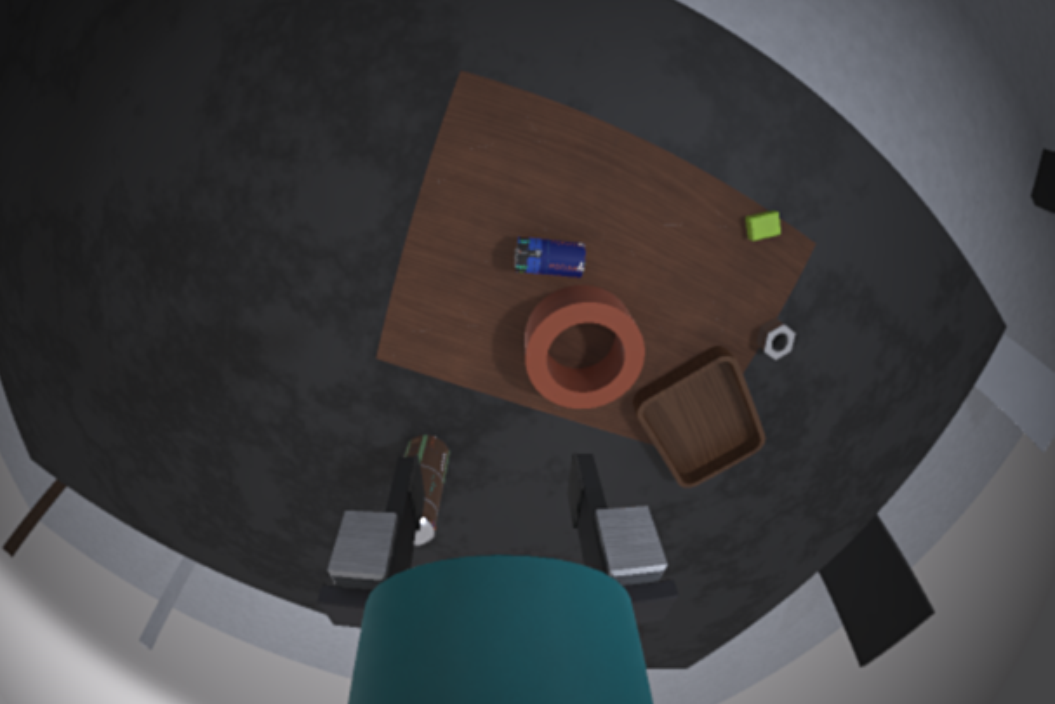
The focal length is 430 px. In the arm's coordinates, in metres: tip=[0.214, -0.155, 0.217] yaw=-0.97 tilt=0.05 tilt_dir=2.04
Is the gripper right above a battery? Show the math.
Battery: at (550, 258)
Going straight down, the gripper lands at: (509, 251)
Gap right in the image ≈ 0.036 m
Gap up in the image ≈ 0.003 m
Image right, in the arm's axes = (cos(yaw), sin(yaw)) = (cos(-0.97), sin(-0.97)) = (0.565, -0.825)
Image up, in the arm's axes = (-sin(yaw), cos(yaw)) = (0.825, 0.565)
Move = gap right × image right + gap up × image up = 0.036 × (0.565, -0.825) + 0.003 × (0.825, 0.565) = (0.023, -0.028) m
Target = tip + move = (0.214, -0.155) + (0.023, -0.028) = (0.237, -0.183) m
Length of the move = √(0.023² + (-0.028)²) = 0.036 m
Lined up (within 0.02 m)? 0.036 ≥ 0.02, so no
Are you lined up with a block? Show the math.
Block: at (763, 225)
Going straight down, the gripper lands at: (509, 251)
Gap right in the image ≈ 0.255 m
Gap up in the image ≈ 0.048 m
Image right, in the arm's axes = (cos(yaw), sin(yaw)) = (cos(-0.97), sin(-0.97)) = (0.565, -0.825)
Image up, in the arm's axes = (-sin(yaw), cos(yaw)) = (0.825, 0.565)
Move = gap right × image right + gap up × image up = 0.255 × (0.565, -0.825) + 0.048 × (0.825, 0.565) = (0.184, -0.183) m
Target = tip + move = (0.214, -0.155) + (0.184, -0.183) = (0.398, -0.338) m
Length of the move = √(0.184² + (-0.183)²) = 0.260 m
Lined up (within 0.02 m)? 0.260 ≥ 0.02, so no
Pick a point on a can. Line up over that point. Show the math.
Can: at (433, 478)
Going straight down, the gripper lands at: (509, 251)
Gap right in the image ≈ -0.081 m
Gap up in the image ≈ -0.229 m
Image right, in the arm's axes = (cos(yaw), sin(yaw)) = (cos(-0.97), sin(-0.97)) = (0.565, -0.825)
Image up, in the arm's axes = (-sin(yaw), cos(yaw)) = (0.825, 0.565)
Move = gap right × image right + gap up × image up = -0.081 × (0.565, -0.825) + (-0.229) × (0.825, 0.565) = (-0.235, -0.063) m
Target = tip + move = (0.214, -0.155) + (-0.235, -0.063) = (-0.021, -0.218) m
Length of the move = √((-0.235)² + (-0.063)²) = 0.243 m
Lined up before the move (within 0.02 m)? 0.243 ≥ 0.02, so no
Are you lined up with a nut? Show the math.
Nut: at (779, 343)
Going straight down, the gripper lands at: (509, 251)
Gap right in the image ≈ 0.315 m
Gap up in the image ≈ -0.085 m
Image right, in the arm's axes = (cos(yaw), sin(yaw)) = (cos(-0.97), sin(-0.97)) = (0.565, -0.825)
Image up, in the arm's axes = (-sin(yaw), cos(yaw)) = (0.825, 0.565)
Move = gap right × image right + gap up × image up = 0.315 × (0.565, -0.825) + (-0.085) × (0.825, 0.565) = (0.108, -0.308) m
Target = tip + move = (0.214, -0.155) + (0.108, -0.308) = (0.322, -0.463) m
Length of the move = √(0.108² + (-0.308)²) = 0.326 m
Lined up (within 0.02 m)? 0.326 ≥ 0.02, so no
